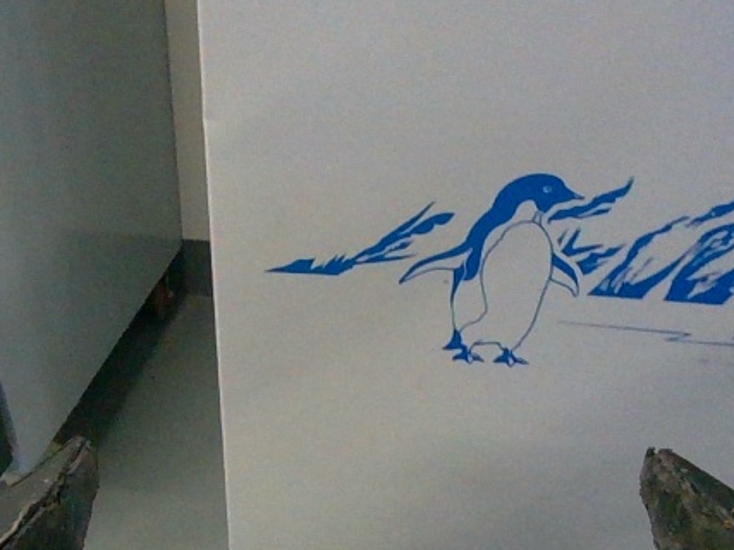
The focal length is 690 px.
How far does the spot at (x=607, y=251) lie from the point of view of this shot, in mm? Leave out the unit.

385

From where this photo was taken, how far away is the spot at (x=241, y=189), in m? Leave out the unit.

0.388

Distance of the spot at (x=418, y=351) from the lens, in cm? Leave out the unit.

42.3

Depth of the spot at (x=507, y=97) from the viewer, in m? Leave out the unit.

0.353

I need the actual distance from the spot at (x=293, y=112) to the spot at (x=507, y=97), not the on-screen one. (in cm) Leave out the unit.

10.9

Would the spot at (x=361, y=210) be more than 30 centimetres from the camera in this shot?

yes

